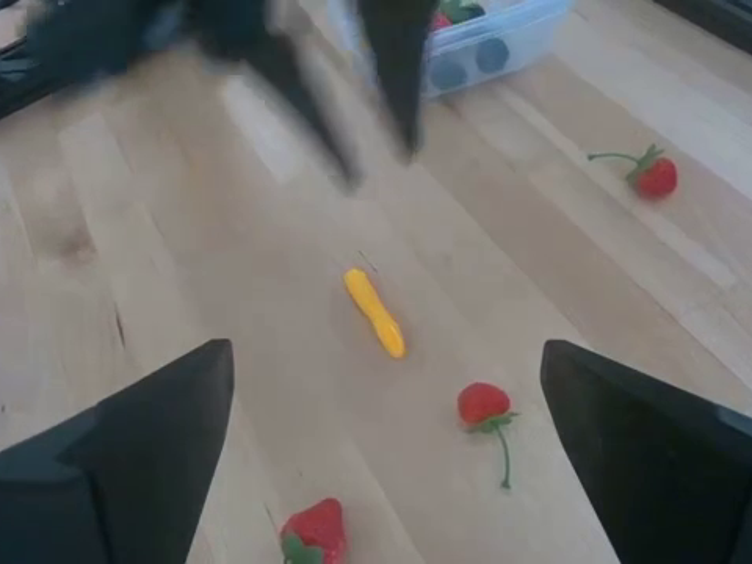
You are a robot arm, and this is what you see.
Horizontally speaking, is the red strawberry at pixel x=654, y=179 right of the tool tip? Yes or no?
Yes
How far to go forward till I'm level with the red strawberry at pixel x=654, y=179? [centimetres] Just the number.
22.1
